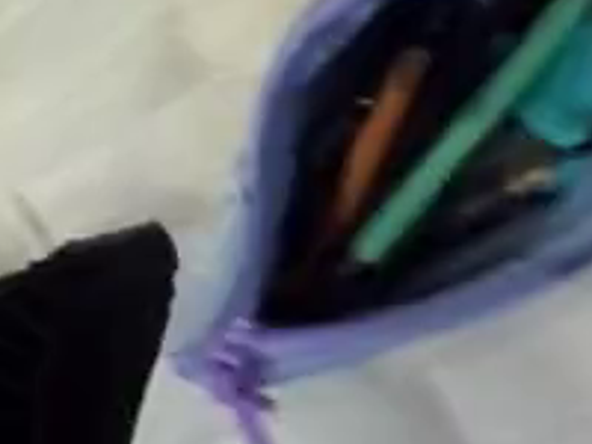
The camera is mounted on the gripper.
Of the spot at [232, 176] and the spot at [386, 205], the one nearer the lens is the spot at [386, 205].
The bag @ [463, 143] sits 32.9 centimetres from the camera.
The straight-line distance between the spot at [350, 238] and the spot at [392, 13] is 7.7 centimetres.
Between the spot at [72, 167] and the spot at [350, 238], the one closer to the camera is the spot at [350, 238].
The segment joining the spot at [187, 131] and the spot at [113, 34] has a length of 4.8 centimetres.
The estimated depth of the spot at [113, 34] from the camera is 43.0 centimetres.
